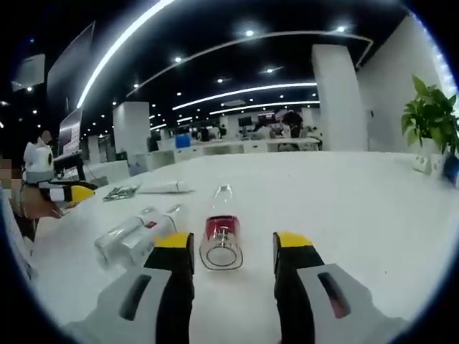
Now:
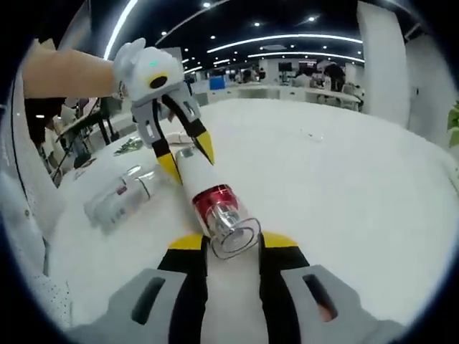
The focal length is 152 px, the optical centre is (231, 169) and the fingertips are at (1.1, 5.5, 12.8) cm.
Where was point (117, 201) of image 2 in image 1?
[147, 235]
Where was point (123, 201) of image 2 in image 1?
[152, 234]
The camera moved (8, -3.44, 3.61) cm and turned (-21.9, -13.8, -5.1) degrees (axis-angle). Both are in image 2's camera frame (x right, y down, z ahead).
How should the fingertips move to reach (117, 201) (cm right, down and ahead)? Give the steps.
In image 1: (147, 235)
Lens distortion: too large to triangulate
Estimated depth: about 14.6 cm
Right of the camera: about -14.2 cm
Down from the camera: about 4.1 cm
From the fingertips = (right, down, depth) - fingertips = (-14.2, 4.1, 14.6) - (1.1, 5.5, 12.8) = (-15.3, -1.4, 1.8) cm
Would closing now pinch that exact spot? no
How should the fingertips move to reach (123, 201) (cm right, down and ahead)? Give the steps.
In image 1: (152, 234)
Lens distortion: too large to triangulate
Estimated depth: about 15.1 cm
Right of the camera: about -13.5 cm
Down from the camera: about 4.0 cm
From the fingertips = (right, down, depth) - fingertips = (-13.5, 4.0, 15.1) - (1.1, 5.5, 12.8) = (-14.6, -1.5, 2.3) cm
Would closing now pinch that exact spot? no
